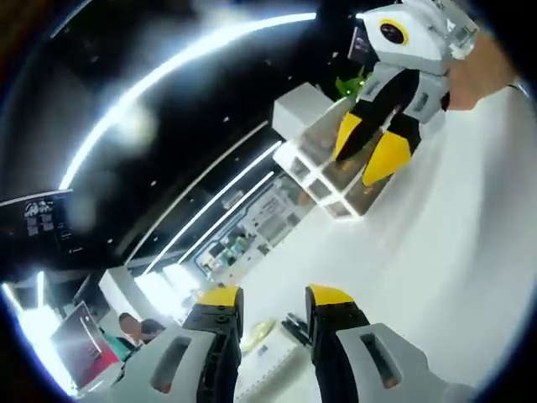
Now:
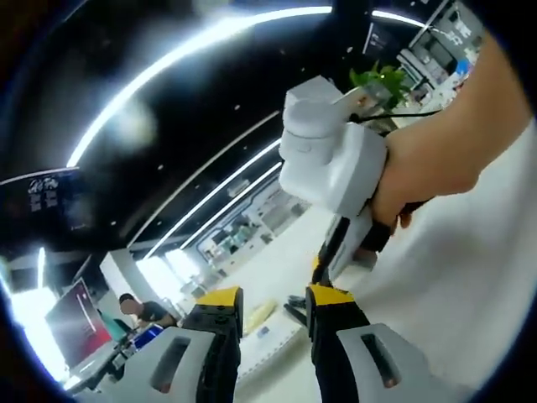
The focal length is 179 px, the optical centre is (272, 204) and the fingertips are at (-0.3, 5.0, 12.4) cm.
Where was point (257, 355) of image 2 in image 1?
[257, 372]
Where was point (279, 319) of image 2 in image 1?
[278, 337]
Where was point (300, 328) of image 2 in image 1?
[297, 346]
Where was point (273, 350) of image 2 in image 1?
[273, 367]
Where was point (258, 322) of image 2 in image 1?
[257, 340]
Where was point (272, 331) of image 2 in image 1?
[271, 349]
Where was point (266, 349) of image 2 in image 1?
[266, 367]
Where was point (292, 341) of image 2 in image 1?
[290, 356]
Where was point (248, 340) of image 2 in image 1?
[249, 357]
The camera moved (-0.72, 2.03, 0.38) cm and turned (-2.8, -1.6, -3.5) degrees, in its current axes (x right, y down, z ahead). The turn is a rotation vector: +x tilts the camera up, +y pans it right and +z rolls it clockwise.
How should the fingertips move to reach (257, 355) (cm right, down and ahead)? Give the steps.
Match in image 1: (257, 372)
Lens distortion: too large to triangulate
Estimated depth ≈ 13.7 cm
Right of the camera ≈ -1.6 cm
Down from the camera ≈ 15.9 cm
From the fingertips = (right, down, depth) - fingertips = (-1.6, 15.9, 13.7) - (-0.3, 5.0, 12.4) = (-1.3, 10.9, 1.3) cm
Between the fingers? no
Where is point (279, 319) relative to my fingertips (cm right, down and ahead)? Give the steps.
Match in image 1: (278, 337)
Lens distortion: too large to triangulate
Estimated depth ≈ 18.5 cm
Right of the camera ≈ 0.9 cm
Down from the camera ≈ 14.0 cm
From the fingertips = (right, down, depth) - fingertips = (0.9, 14.0, 18.5) - (-0.3, 5.0, 12.4) = (1.2, 9.0, 6.1) cm
Between the fingers? no
